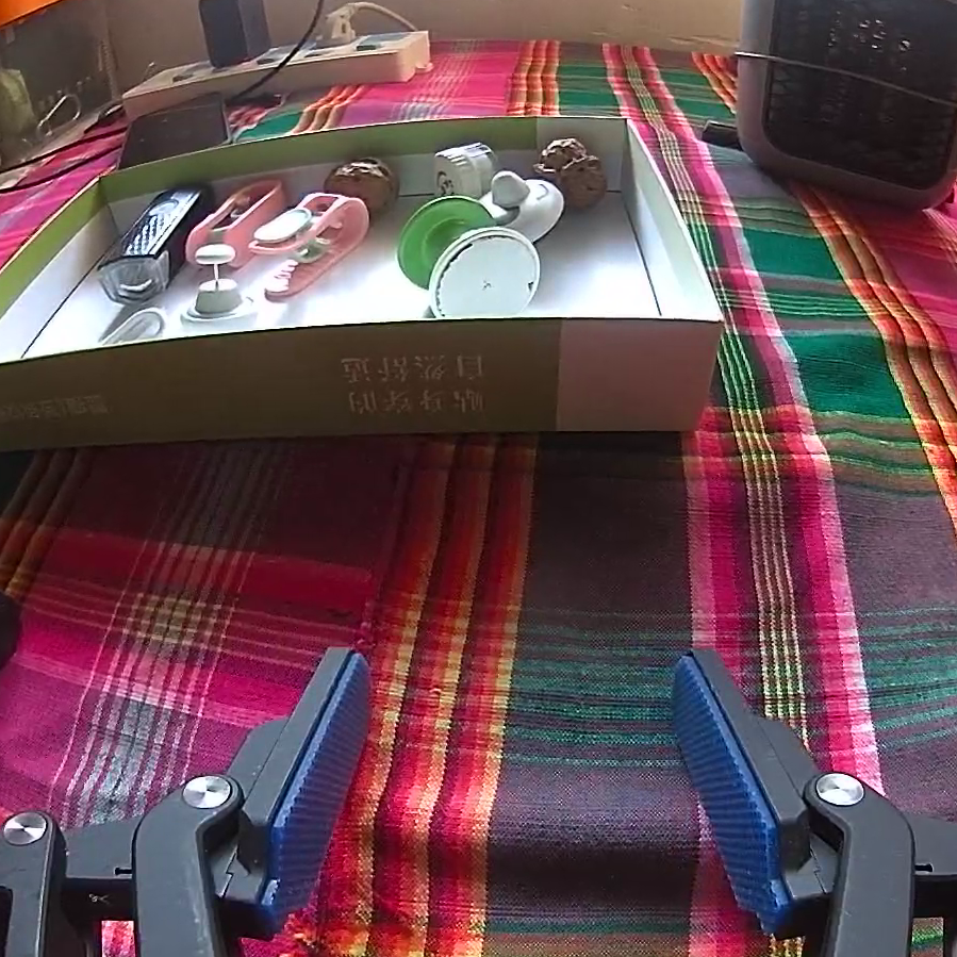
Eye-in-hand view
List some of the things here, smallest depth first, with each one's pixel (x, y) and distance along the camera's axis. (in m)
green round lid: [435, 226], 0.185 m
white suction hook: [218, 296], 0.187 m
white suction hook: [529, 208], 0.201 m
pink plastic clip: [318, 233], 0.204 m
pink plastic clip: [234, 224], 0.212 m

